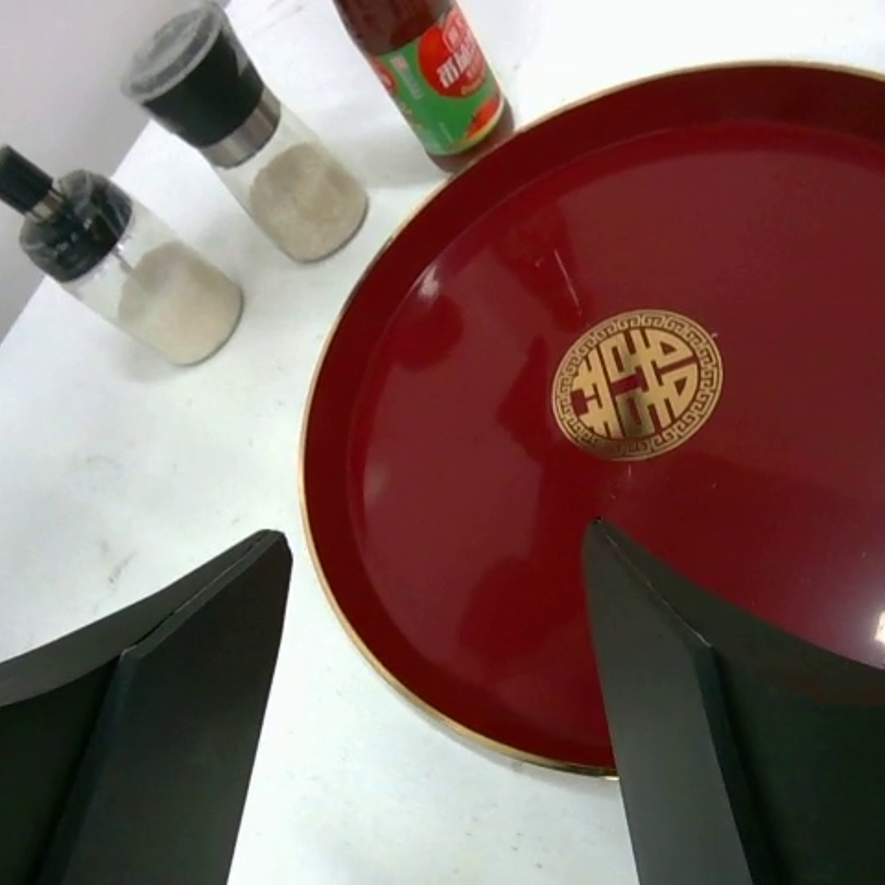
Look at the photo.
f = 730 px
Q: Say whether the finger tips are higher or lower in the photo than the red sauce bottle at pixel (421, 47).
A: lower
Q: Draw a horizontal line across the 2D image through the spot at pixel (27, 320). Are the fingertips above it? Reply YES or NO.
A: NO
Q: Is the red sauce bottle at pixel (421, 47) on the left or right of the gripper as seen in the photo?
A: left
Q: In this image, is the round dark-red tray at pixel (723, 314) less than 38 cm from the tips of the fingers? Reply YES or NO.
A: YES
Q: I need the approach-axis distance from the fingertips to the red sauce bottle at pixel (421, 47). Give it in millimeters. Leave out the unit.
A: 287
